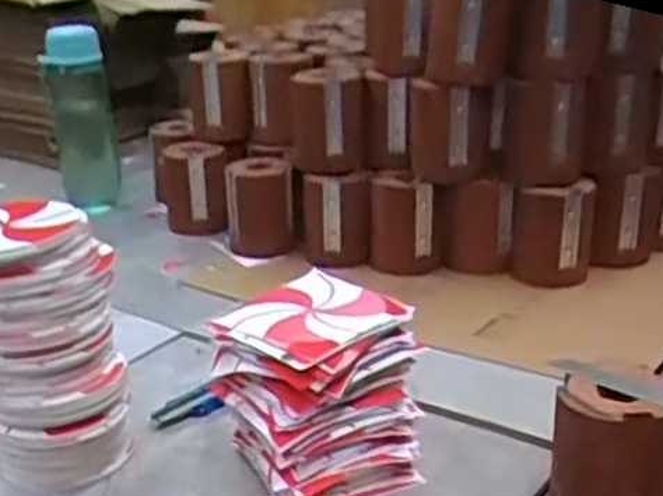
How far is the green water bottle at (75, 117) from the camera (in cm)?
120.4
